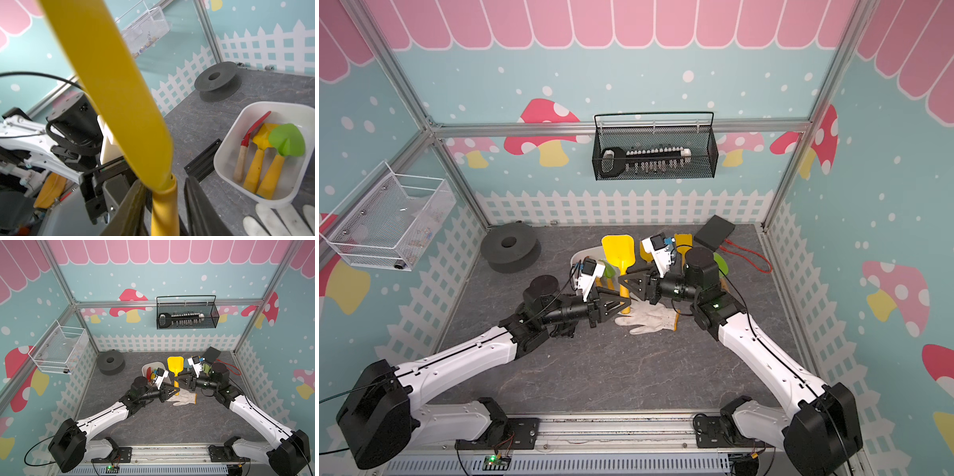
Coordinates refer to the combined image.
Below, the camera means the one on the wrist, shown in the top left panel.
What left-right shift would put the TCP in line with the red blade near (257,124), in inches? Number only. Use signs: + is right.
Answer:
+9.9
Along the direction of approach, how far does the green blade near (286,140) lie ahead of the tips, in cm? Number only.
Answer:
20.5
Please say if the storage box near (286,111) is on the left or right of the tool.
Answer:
right
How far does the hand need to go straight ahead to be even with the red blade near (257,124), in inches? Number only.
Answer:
10.0
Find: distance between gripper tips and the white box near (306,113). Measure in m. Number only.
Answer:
0.418
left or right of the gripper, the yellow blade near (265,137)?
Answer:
right
